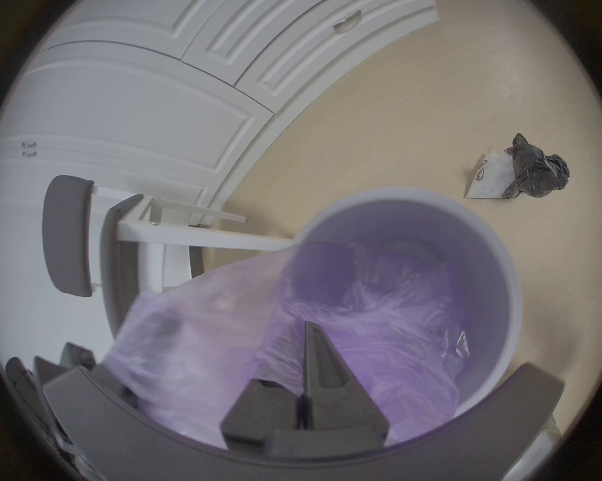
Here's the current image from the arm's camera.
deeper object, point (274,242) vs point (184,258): point (184,258)
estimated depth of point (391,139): 0.32 metres
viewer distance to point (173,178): 0.56 metres
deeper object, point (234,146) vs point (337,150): point (234,146)
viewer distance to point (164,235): 0.19 metres
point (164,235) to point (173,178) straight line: 0.58 metres
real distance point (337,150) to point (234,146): 0.41 metres
